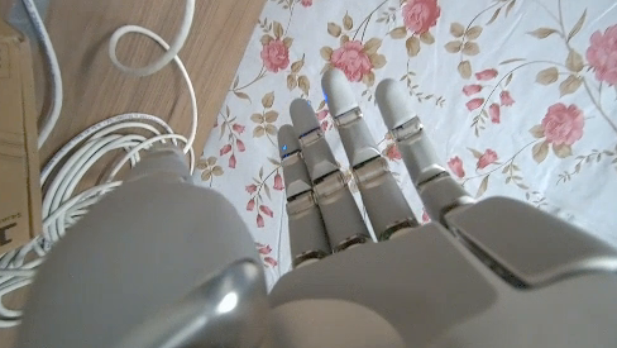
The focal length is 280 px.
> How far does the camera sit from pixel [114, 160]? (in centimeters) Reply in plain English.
Pixel [114, 160] sits 32.9 centimeters from the camera.
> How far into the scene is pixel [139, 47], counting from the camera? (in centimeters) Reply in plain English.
The distance from the camera to pixel [139, 47] is 29.3 centimeters.
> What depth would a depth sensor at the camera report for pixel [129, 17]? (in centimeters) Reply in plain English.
In this image, the depth of pixel [129, 17] is roughly 26.9 centimeters.
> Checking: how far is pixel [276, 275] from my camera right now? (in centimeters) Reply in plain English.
The estimated depth of pixel [276, 275] from the camera is 47.8 centimeters.
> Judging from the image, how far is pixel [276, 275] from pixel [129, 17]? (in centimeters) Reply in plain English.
The 3D distance between pixel [276, 275] and pixel [129, 17] comes to 37.6 centimeters.
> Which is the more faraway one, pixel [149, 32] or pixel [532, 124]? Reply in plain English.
Checking pixel [149, 32] against pixel [532, 124], the farther from the camera turns out to be pixel [532, 124].
